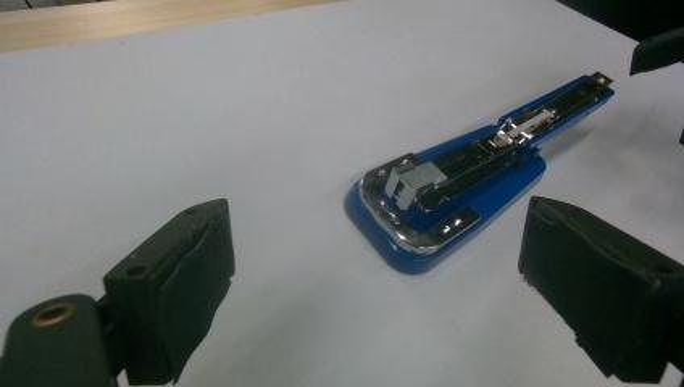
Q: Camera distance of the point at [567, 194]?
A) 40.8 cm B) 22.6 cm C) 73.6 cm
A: B)
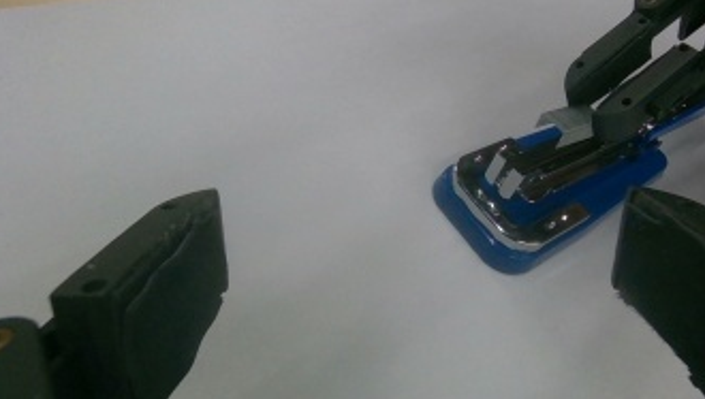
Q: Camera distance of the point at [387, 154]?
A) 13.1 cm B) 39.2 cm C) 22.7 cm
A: C)
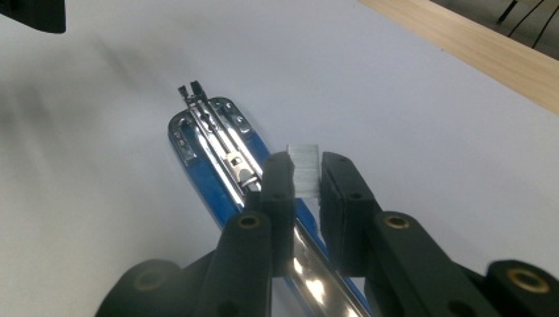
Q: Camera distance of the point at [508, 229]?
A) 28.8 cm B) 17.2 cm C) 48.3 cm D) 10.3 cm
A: B)
